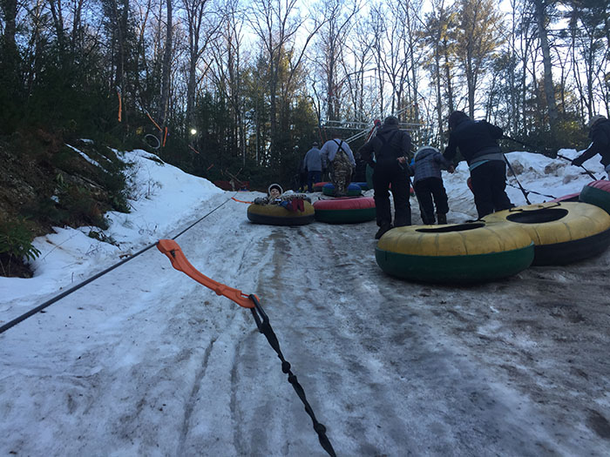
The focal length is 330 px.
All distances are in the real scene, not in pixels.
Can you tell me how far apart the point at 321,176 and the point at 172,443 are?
1111 centimetres

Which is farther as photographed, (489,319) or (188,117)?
(188,117)

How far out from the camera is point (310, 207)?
6.25 metres

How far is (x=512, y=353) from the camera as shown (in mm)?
1632

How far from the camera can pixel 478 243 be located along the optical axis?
8.45 feet

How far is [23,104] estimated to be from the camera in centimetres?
391

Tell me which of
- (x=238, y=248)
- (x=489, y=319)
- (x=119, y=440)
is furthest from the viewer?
(x=238, y=248)

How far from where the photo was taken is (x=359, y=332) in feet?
6.69

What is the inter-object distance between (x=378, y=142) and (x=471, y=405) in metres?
3.87

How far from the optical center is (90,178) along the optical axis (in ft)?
15.5

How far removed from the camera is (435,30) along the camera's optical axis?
1927 cm

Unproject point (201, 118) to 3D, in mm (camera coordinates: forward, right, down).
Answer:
(17625, -5588, -5942)

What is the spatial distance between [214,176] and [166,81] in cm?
522

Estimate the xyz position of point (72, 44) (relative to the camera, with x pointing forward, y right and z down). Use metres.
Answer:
(6.63, -4.73, -3.74)

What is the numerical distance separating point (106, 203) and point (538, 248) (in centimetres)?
526

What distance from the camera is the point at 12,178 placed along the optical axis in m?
3.21

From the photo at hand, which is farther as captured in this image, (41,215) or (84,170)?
(84,170)

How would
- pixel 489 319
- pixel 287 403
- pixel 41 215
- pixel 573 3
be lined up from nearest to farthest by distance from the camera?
pixel 287 403 → pixel 489 319 → pixel 41 215 → pixel 573 3

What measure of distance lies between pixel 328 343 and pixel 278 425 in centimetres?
69

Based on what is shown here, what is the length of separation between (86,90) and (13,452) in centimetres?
712

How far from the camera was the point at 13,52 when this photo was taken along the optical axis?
4273 millimetres

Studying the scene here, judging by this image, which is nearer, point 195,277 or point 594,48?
point 195,277

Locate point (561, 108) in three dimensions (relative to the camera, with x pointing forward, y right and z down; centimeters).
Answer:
(2186, 1722, -807)
